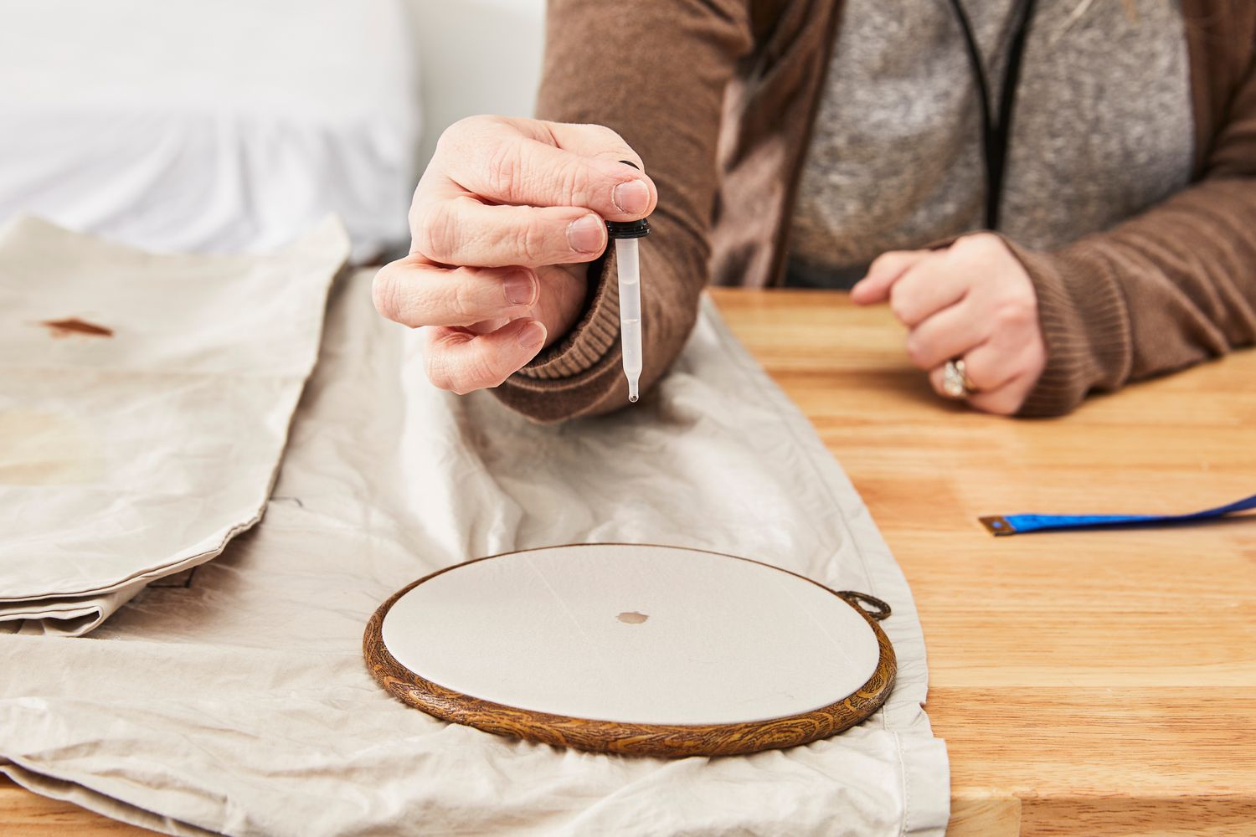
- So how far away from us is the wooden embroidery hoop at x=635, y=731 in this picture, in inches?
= 22.4
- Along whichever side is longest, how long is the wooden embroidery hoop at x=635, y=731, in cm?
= 19.5
